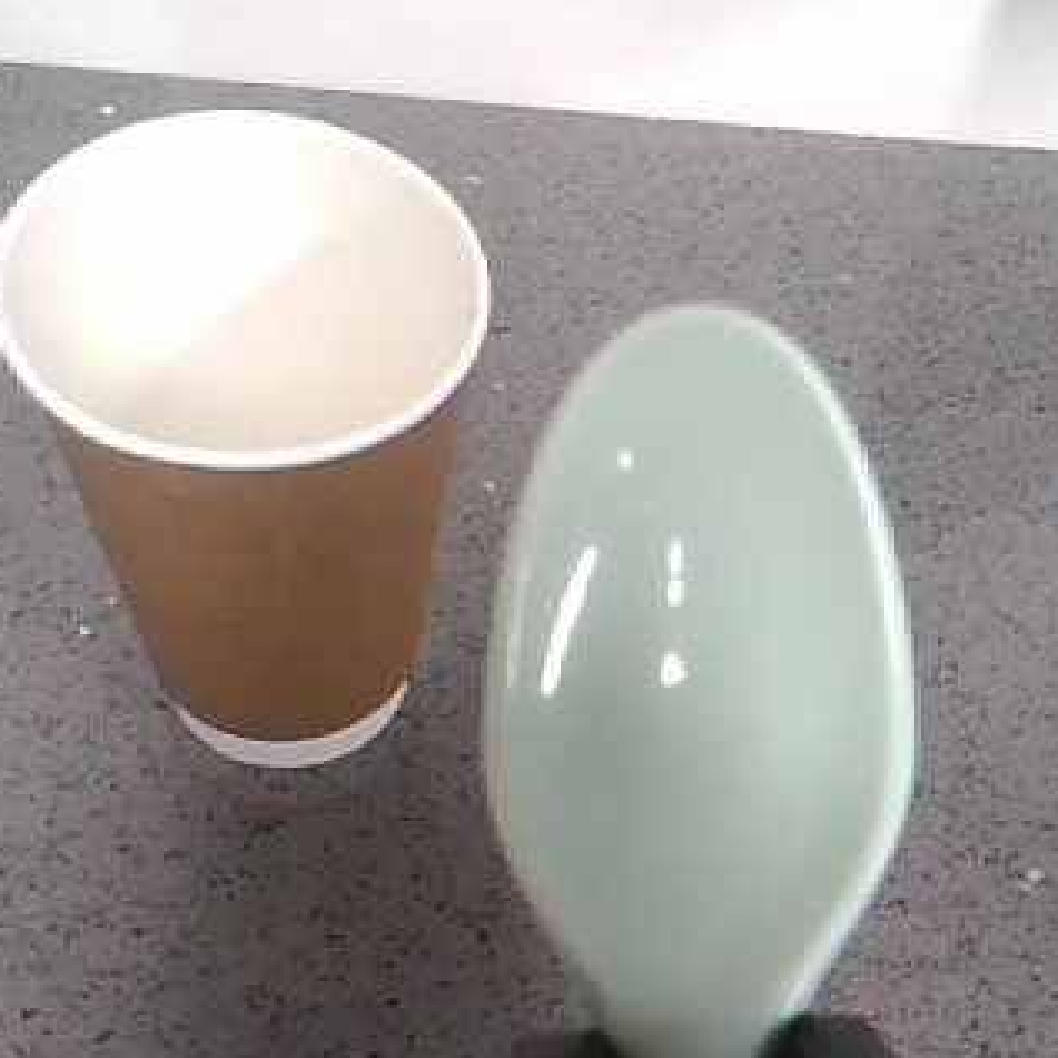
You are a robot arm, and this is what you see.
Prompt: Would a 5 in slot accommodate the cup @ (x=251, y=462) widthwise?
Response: yes

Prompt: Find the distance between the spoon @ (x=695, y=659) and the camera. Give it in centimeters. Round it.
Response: 12 cm

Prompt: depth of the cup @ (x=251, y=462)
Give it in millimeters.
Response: 282 mm

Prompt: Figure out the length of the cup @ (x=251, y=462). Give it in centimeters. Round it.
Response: 13 cm

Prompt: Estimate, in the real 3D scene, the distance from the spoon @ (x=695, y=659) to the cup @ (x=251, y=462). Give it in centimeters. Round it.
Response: 18 cm

